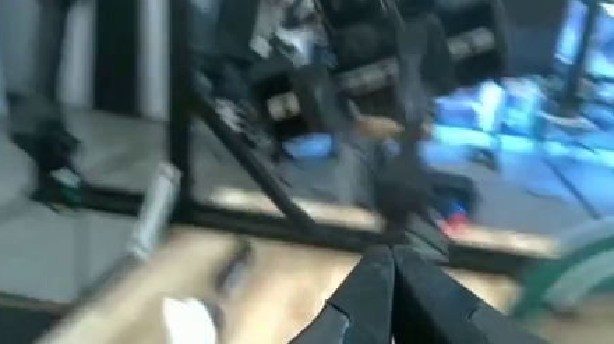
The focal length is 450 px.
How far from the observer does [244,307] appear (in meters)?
0.589

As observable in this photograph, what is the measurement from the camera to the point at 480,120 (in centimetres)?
398.1

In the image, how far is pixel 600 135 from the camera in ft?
12.473

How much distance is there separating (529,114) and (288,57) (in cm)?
418.3

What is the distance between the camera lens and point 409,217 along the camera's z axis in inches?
27.76

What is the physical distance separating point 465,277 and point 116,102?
3933 millimetres

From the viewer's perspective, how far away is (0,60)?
4.143 metres

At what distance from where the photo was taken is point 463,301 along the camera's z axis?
73 mm

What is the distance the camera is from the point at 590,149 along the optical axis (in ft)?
12.648

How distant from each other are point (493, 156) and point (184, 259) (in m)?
3.707

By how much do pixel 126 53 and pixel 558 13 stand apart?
3684 mm

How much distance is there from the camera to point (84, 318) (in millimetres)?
553

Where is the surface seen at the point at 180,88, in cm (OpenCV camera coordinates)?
(-18.9, -12.6, 72.1)

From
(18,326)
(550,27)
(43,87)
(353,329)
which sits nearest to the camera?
(353,329)

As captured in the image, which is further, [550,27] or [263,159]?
[550,27]

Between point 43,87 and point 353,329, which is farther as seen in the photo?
point 43,87

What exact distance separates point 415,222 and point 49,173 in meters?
0.602

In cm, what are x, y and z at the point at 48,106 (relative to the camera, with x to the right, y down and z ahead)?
(-37.7, -9.5, 71.6)

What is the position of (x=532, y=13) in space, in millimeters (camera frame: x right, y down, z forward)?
(1966, -1392, 3812)

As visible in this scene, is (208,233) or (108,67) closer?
(208,233)

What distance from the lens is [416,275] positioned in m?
0.086

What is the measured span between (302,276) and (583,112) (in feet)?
13.217

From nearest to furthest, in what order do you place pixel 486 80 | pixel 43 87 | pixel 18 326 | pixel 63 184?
pixel 486 80 → pixel 18 326 → pixel 43 87 → pixel 63 184
